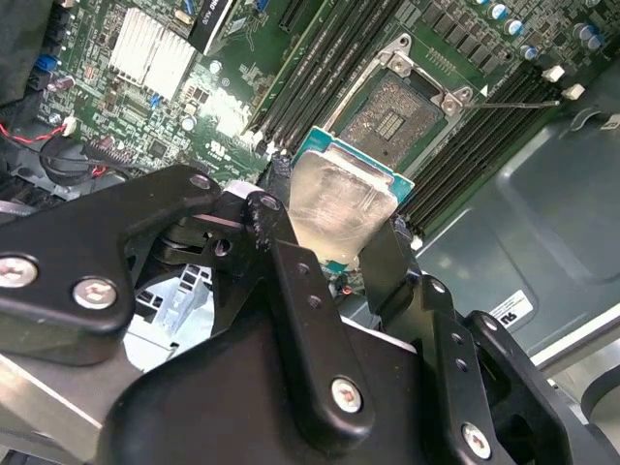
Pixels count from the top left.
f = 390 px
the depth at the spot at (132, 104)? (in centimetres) 27.2 cm
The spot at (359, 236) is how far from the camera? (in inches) 6.1 in
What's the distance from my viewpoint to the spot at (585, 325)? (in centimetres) 17.3 cm
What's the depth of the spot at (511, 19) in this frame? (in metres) 0.233 m
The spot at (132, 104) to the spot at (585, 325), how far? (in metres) 0.301 m
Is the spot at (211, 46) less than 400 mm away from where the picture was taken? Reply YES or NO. YES
